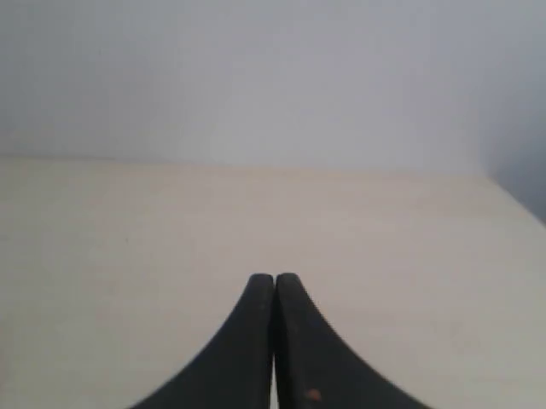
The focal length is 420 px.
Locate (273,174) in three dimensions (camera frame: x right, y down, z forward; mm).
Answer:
(3, -23, 682)

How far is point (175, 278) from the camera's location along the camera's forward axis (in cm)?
44.2

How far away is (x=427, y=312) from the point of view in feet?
1.363

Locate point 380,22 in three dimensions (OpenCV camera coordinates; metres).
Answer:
(0.144, -0.221, 0.564)

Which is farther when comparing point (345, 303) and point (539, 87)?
point (539, 87)

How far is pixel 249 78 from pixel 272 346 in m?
0.539

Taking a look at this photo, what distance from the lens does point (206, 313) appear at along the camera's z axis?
0.399m

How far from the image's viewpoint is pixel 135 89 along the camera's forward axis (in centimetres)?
60.7

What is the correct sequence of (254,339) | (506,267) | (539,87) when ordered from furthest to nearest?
(539,87)
(506,267)
(254,339)

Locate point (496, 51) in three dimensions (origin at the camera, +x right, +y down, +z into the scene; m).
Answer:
(0.312, -0.190, 0.589)

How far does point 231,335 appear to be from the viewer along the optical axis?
0.083 metres

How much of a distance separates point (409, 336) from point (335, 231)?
0.178 meters

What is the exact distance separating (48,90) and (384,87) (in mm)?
482

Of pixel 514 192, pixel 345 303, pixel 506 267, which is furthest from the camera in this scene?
pixel 514 192

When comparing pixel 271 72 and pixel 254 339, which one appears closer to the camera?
pixel 254 339

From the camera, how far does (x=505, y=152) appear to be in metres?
0.679

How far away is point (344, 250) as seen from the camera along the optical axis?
0.501 meters

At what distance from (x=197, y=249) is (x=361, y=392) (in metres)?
0.439

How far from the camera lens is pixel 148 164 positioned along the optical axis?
0.670 metres

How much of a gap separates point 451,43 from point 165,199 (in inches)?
17.68

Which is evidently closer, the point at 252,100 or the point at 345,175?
the point at 252,100

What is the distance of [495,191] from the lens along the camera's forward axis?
26.75 inches
